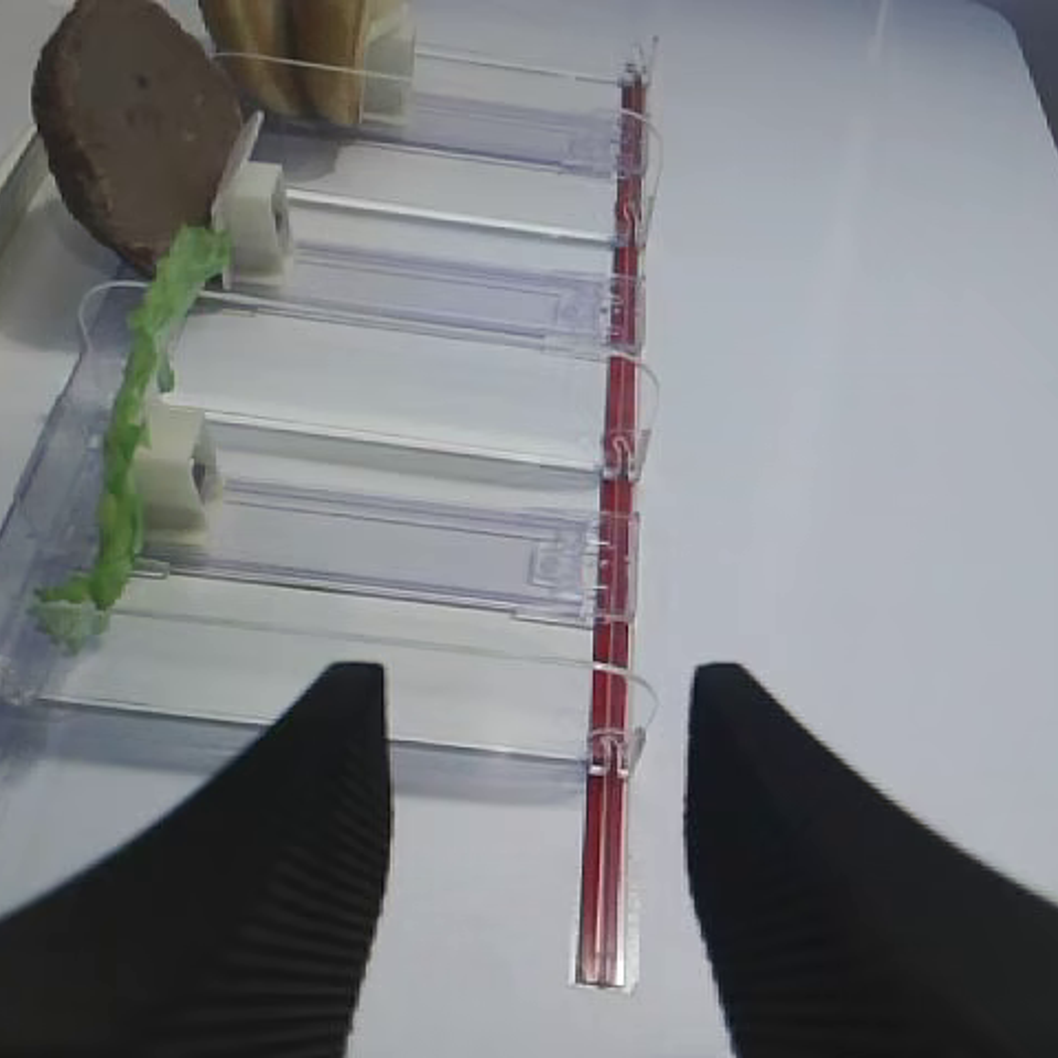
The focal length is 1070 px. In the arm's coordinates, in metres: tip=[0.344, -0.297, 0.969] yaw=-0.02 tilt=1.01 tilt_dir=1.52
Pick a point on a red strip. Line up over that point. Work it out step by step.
Red strip: at (607, 814)
Spot straight below the gripper: (500, 1016)
Offset right in the image ≈ 0.027 m
Offset up in the image ≈ 0.051 m
Image right, in the arm's axes = (cos(yaw), sin(yaw)) = (cos(-0.02), sin(-0.02)) = (1.000, -0.020)
Image up, in the arm's axes = (-sin(yaw), cos(yaw)) = (0.020, 1.000)
Move = offset right × image right + offset up × image up = 0.027 × (1.000, -0.020) + 0.051 × (0.020, 1.000) = (0.028, 0.050) m
Target = tip + move = (0.344, -0.297) + (0.028, 0.050) = (0.372, -0.247) m
Distance to move = √(0.028² + 0.050²) = 0.057 m
Lined up already (within 0.02 m)? 0.057 ≥ 0.02, so no
